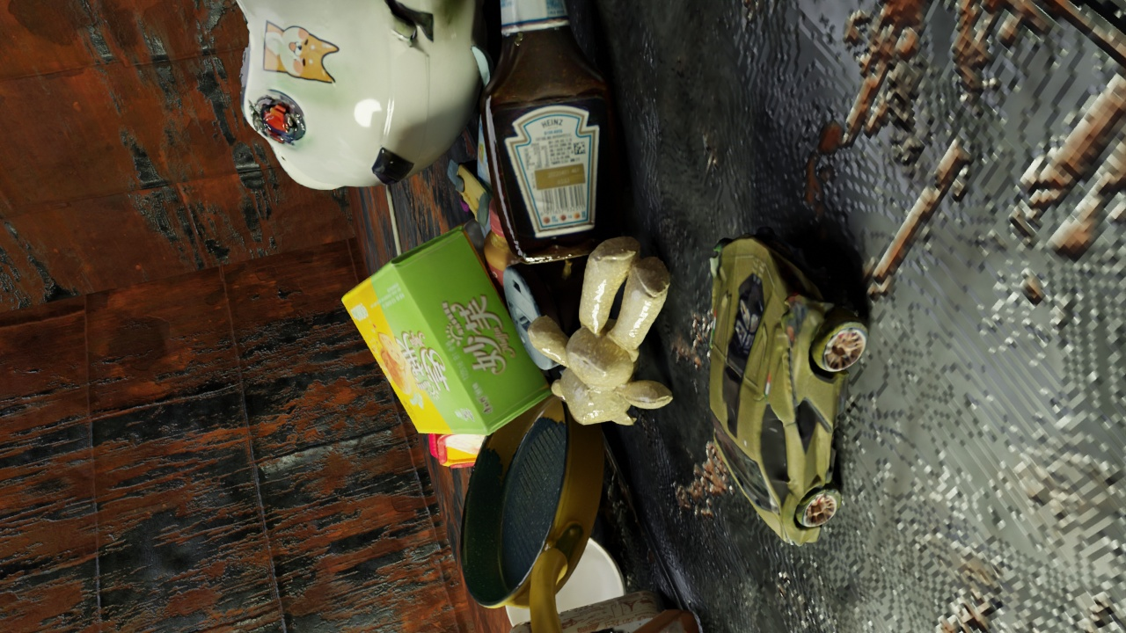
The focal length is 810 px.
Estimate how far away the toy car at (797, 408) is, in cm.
35.4
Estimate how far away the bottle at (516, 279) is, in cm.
67.7
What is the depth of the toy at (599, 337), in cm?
52.2
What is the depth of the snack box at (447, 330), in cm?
71.8
